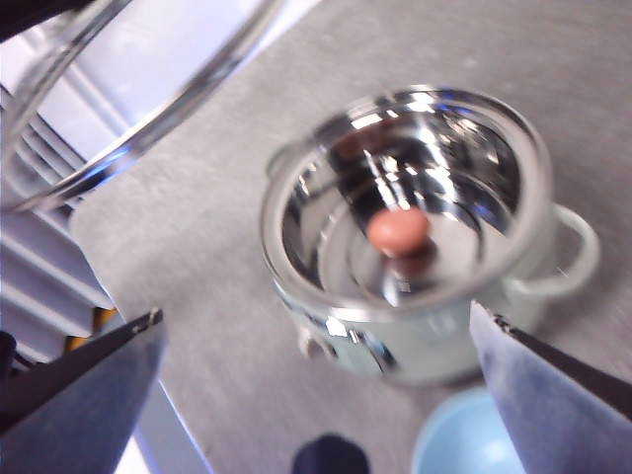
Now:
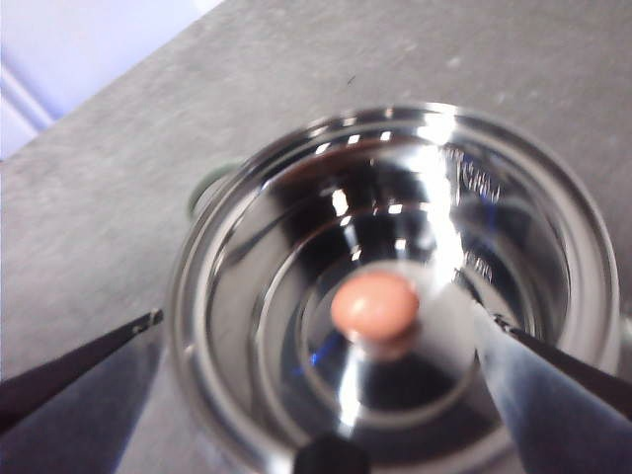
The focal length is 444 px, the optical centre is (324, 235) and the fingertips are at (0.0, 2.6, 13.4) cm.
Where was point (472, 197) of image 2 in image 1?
[465, 153]
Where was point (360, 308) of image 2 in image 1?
[388, 230]
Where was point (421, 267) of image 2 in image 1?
[433, 208]
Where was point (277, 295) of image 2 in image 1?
[336, 235]
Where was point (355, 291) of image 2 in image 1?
[384, 220]
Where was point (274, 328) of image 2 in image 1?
[333, 256]
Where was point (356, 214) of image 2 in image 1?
[386, 176]
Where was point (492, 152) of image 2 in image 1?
[465, 110]
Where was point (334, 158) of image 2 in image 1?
[368, 133]
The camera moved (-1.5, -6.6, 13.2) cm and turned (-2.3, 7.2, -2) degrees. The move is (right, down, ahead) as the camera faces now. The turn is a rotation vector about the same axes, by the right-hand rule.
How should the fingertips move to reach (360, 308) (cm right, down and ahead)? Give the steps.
Match in image 1: (388, 230)
Lens distortion: small
Without the rotation = (388, 230) rotated by (2.3, -7.2, 2) degrees = (332, 214)
Disparity in y = 214 - 308 = -94 px
Pixels from centre = 214 - 235 = -21 px
Depth = (focal length · move down - pixels from centre · move ahead) / disparity = (444 · (-6.6) - (-21) · 13.2) / (-94) = (-2930.4 - (-277.2)) / (-94) = -2653.2 / (-94) = 28.2 cm
Right of the camera = (x - centre x) · depth / focal length = (360 - 324) · 28.2 / 444 = 2.3 cm
Down from the camera = (y - centre y) · depth / focal length = (308 - 235) · 28.2 / 444 = 4.6 cm
Offset = (right, down, depth) - fingertips = (2.3, 4.6, 28.2) - (0.0, 2.6, 13.4) = (2.3, 2.0, 14.8) cm
Between the fingers? no
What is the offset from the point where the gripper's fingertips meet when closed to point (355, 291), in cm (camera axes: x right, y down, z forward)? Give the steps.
Match in image 1: (384, 220)
Lens distortion: small
Without the rotation = (384, 220) rotated by (2.3, -7.2, 2) degrees = (329, 203)
Disparity in y = 203 - 291 = -88 px
Pixels from centre = 203 - 235 = -32 px
Depth = (focal length · move down - pixels from centre · move ahead) / disparity = (444 · (-6.6) - (-32) · 13.2) / (-88) = (-2930.4 - (-422.4)) / (-88) = -2508 / (-88) = 28.5 cm
Right of the camera = (x - centre x) · depth / focal length = (355 - 324) · 28.5 / 444 = 2.0 cm
Down from the camera = (y - centre y) · depth / focal length = (291 - 235) · 28.5 / 444 = 3.6 cm
Offset = (right, down, depth) - fingertips = (2.0, 3.6, 28.5) - (0.0, 2.6, 13.4) = (2.0, 1.0, 15.1) cm
Between the fingers? no
